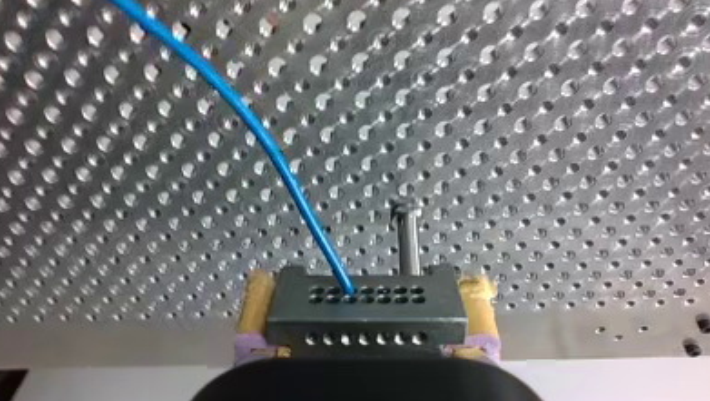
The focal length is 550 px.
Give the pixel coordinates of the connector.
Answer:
(365,300)

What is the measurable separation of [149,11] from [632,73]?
8.82 inches

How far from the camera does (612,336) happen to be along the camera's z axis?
395mm

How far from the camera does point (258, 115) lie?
28.2 cm

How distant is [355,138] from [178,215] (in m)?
0.120

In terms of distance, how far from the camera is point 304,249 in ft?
1.137

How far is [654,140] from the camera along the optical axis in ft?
0.930

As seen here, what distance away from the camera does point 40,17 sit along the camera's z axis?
25.2 cm

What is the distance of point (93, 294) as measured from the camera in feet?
1.249

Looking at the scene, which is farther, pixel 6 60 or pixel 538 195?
pixel 538 195

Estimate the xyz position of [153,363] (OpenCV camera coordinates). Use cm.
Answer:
(-16.0, 13.0, 43.6)

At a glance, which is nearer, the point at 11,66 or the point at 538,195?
the point at 11,66

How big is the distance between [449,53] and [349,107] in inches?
2.19

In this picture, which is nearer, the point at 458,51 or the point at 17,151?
the point at 458,51

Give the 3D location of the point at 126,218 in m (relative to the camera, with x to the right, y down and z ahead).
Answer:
(-0.138, 0.011, 0.332)

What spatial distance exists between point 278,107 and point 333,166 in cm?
4.7

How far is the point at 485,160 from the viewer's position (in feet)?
0.972

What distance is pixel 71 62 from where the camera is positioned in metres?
0.266
